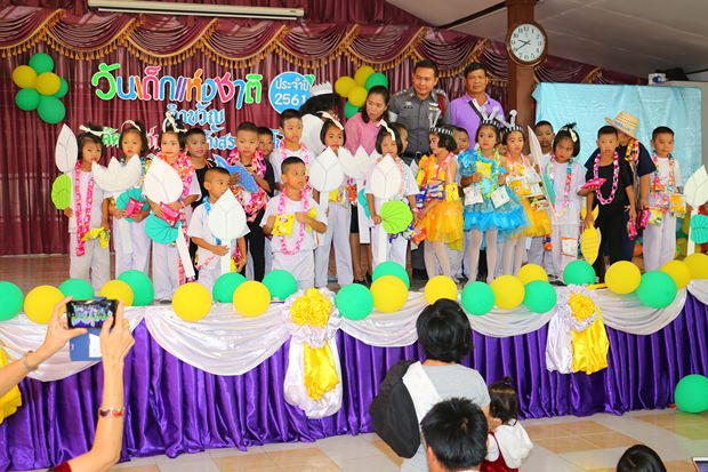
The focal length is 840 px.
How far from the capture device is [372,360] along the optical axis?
4.11 m

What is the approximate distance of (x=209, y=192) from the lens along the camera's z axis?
474cm

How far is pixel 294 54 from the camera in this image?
364 inches

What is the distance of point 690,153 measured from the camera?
29.1 ft

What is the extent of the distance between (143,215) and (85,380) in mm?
1505

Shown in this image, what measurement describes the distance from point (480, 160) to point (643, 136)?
14.4ft

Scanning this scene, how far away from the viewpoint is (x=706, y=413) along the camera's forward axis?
4500 mm

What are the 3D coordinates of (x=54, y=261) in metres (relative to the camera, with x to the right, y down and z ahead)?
(-2.95, 0.25, 8.30)

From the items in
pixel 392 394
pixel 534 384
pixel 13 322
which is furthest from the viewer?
pixel 534 384

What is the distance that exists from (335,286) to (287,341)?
5.86 ft

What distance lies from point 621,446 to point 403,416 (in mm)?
2135

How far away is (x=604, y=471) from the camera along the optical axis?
141 inches

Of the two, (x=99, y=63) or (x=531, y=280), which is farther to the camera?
(x=99, y=63)

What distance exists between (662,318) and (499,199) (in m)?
1.25

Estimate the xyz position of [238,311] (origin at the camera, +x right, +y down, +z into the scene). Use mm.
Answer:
(-527, 343, 3842)

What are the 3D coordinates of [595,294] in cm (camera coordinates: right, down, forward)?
(127, 31, 443)

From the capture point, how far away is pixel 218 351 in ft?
12.6

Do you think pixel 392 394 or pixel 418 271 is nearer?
pixel 392 394

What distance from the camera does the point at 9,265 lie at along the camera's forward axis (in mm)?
7922

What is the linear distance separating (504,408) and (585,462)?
2.58 feet

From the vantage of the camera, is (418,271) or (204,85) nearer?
(418,271)

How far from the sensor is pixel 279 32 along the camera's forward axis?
911 centimetres

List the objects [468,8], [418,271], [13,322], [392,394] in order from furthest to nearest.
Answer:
[468,8] > [418,271] > [13,322] > [392,394]
